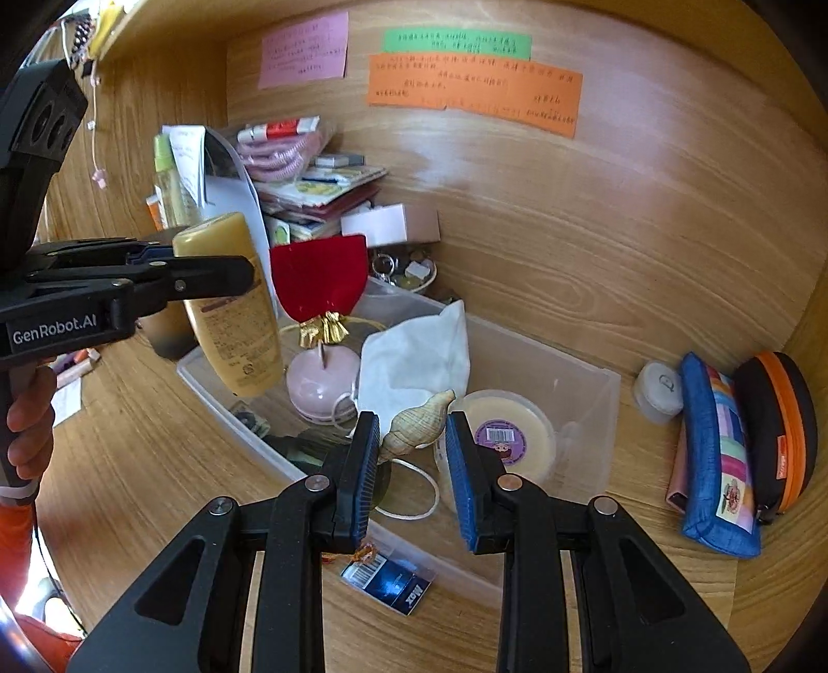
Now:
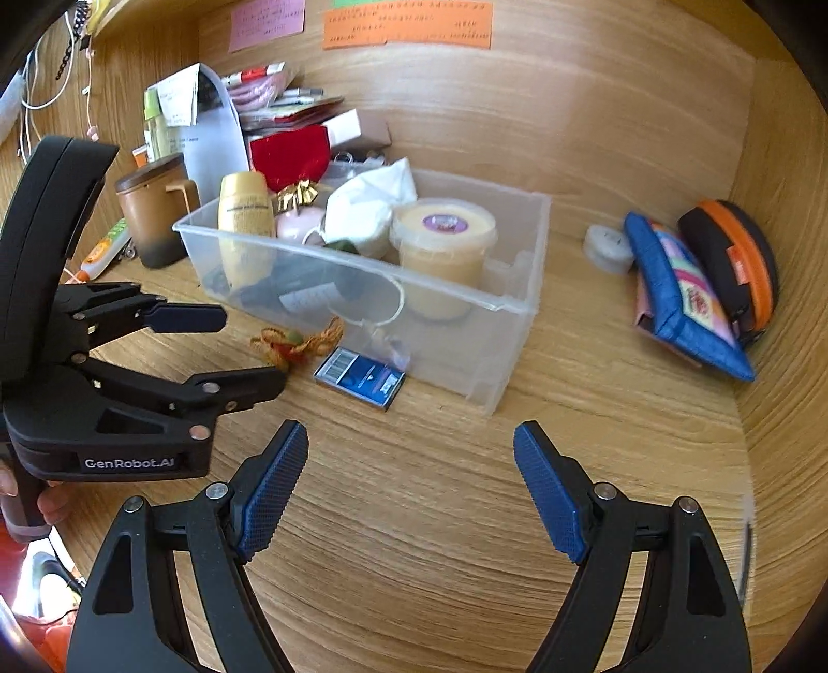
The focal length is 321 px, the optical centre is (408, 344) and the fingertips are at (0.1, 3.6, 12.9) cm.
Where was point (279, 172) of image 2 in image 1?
[302, 297]
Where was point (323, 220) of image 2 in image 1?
[356, 381]
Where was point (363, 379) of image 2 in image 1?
[390, 587]
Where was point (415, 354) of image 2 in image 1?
[443, 568]
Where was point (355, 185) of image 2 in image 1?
[397, 343]
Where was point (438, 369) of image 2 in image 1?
[463, 581]
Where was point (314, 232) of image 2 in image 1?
[345, 399]
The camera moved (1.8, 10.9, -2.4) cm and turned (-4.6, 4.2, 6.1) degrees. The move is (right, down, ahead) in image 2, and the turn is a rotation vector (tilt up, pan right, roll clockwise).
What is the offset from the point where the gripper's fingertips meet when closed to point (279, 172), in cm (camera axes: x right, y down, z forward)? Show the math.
In image 1: (302, 297)
Lens distortion: too large to triangulate
Depth ≈ 24.7 cm
Right of the camera ≈ -11.9 cm
Down from the camera ≈ -15.9 cm
Offset = (right, down, depth) − fingertips = (-11.9, -15.9, 24.7) − (0.1, 3.6, 12.9) = (-12.0, -19.5, 11.8) cm
Is that point where the fingertips would close? no
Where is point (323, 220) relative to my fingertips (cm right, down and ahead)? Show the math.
In image 1: (356, 381)
Lens distortion: too large to triangulate
Depth ≈ 24.6 cm
Right of the camera ≈ -7.1 cm
Down from the camera ≈ -10.3 cm
Offset = (right, down, depth) − fingertips = (-7.1, -10.3, 24.6) − (0.1, 3.6, 12.9) = (-7.2, -13.9, 11.7) cm
Is that point where the fingertips would close? no
